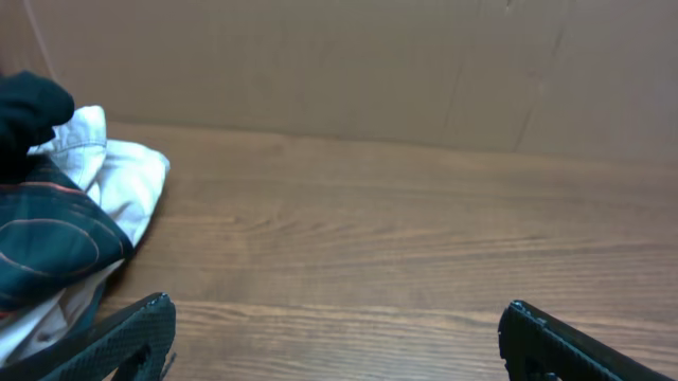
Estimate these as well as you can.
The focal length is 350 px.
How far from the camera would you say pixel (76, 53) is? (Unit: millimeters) 538 mm.
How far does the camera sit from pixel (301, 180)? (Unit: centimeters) 48.3 cm.
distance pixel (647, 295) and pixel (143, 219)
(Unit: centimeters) 51.4 cm.
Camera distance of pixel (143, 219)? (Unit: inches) 13.0 in.
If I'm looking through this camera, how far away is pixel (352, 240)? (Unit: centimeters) 38.2 cm.
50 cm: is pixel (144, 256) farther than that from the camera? No.
